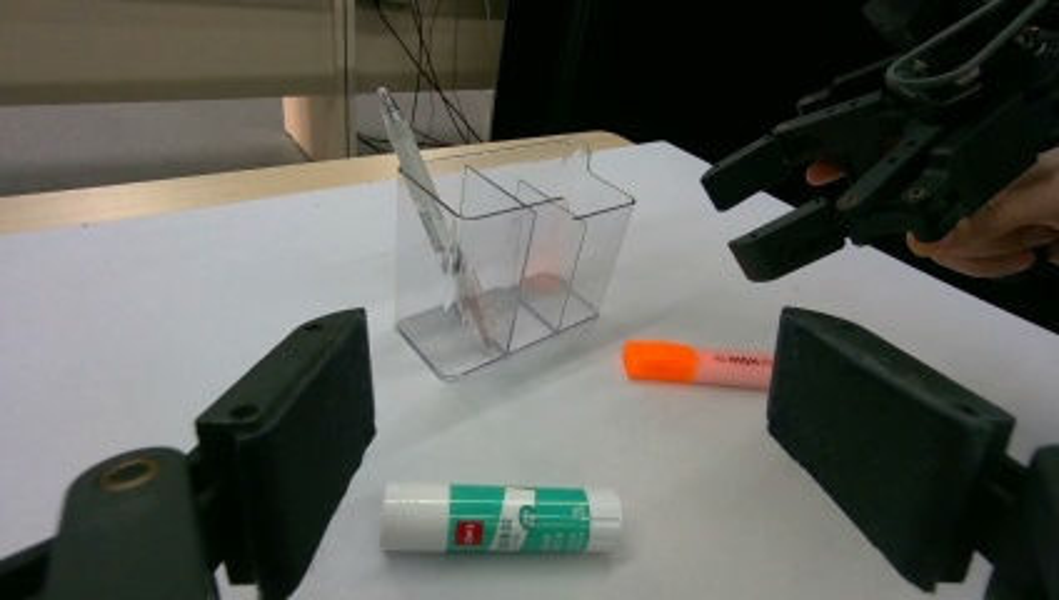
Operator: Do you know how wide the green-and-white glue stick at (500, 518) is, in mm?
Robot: 26 mm
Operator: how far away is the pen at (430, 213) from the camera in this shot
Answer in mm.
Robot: 257 mm
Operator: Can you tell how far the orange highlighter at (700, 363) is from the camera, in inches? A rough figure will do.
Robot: 13 in
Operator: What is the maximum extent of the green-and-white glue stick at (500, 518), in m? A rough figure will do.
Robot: 0.09 m
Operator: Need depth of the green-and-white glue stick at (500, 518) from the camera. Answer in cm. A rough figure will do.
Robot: 21 cm
